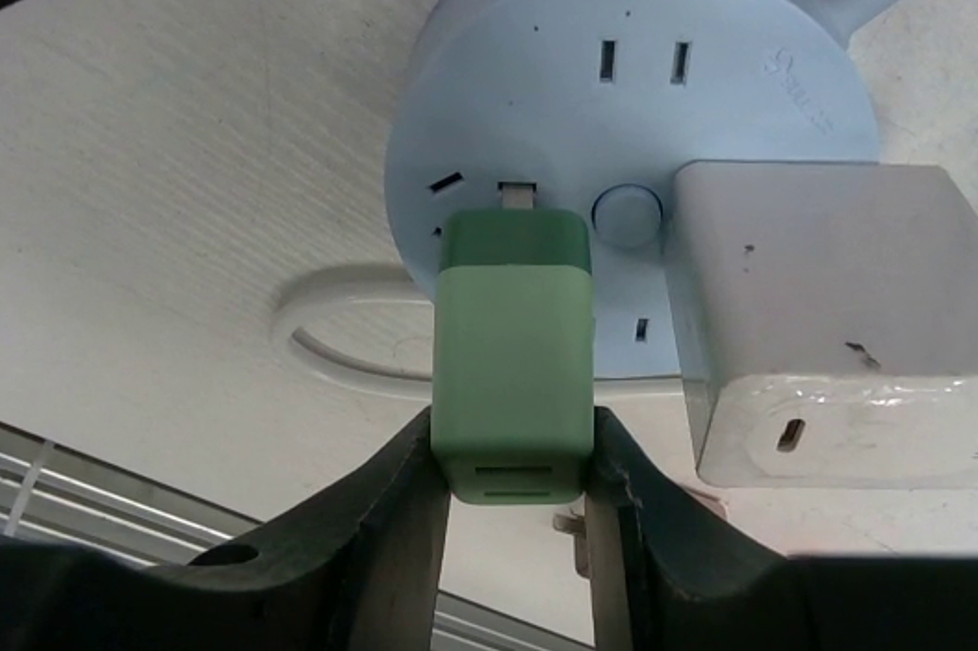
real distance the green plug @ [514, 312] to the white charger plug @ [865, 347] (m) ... 0.054
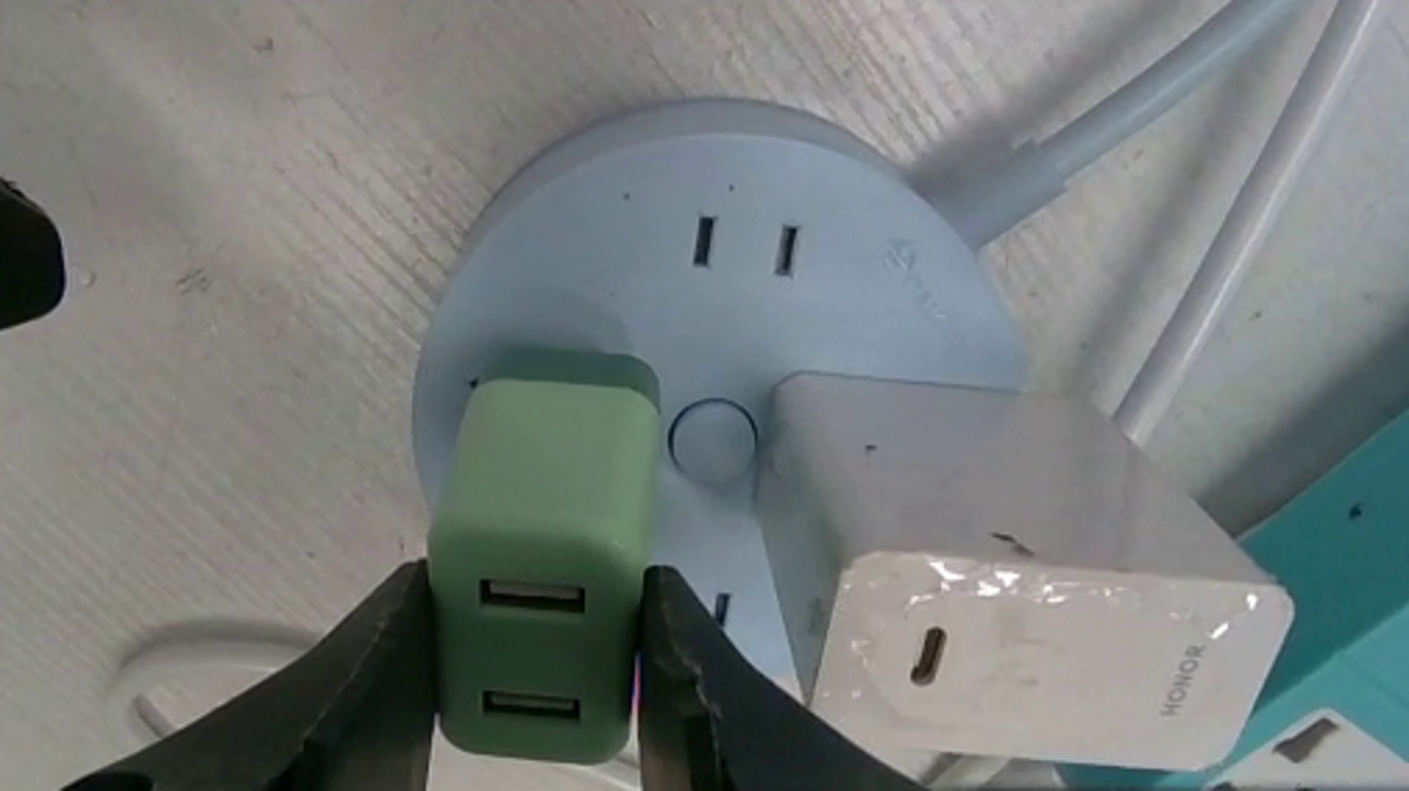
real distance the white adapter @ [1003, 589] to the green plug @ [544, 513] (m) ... 0.055
